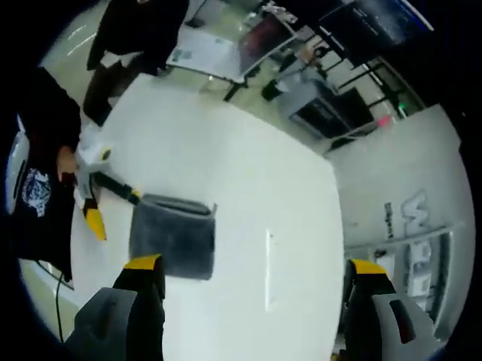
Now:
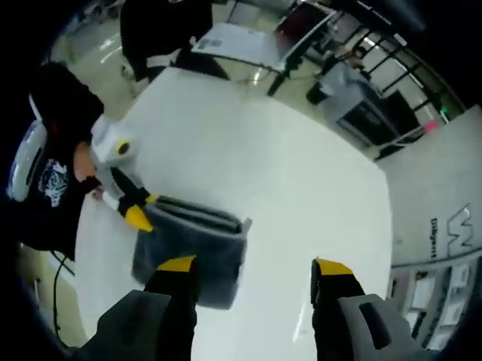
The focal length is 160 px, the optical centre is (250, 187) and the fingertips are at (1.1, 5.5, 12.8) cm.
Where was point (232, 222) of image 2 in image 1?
[202, 208]
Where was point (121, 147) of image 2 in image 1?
[104, 154]
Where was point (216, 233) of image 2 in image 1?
[192, 216]
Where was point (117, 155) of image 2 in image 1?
[102, 160]
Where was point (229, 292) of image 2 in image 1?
[209, 260]
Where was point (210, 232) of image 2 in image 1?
[188, 216]
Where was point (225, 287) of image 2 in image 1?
[206, 257]
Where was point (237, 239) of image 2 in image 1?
[209, 220]
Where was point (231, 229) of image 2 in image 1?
[202, 213]
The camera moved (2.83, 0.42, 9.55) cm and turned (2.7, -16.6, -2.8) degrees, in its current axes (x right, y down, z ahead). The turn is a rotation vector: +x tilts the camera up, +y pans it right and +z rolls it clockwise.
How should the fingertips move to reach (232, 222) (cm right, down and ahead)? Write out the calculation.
Match in image 1: (202, 208)
Lens distortion: too large to triangulate
Depth: about 25.7 cm
Right of the camera = (x - centre x) * depth / focal length = (232 - 250) * 25.7 / 160 = -2.9 cm
Down from the camera = (y - centre y) * depth / focal length = (222 - 187) * 25.7 / 160 = 5.6 cm
Offset = (right, down, depth) - fingertips = (-2.9, 5.6, 25.7) - (1.1, 5.5, 12.8) = (-4.0, 0.1, 12.9) cm
Between the fingers? no
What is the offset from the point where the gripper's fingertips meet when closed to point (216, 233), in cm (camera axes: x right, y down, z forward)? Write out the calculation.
Match in image 1: (192, 216)
Lens distortion: too large to triangulate
Depth: about 22.3 cm
Right of the camera: about -4.9 cm
Down from the camera: about 6.7 cm
Offset = (right, down, depth) - fingertips = (-4.9, 6.7, 22.3) - (1.1, 5.5, 12.8) = (-6.0, 1.2, 9.5) cm
Between the fingers? no
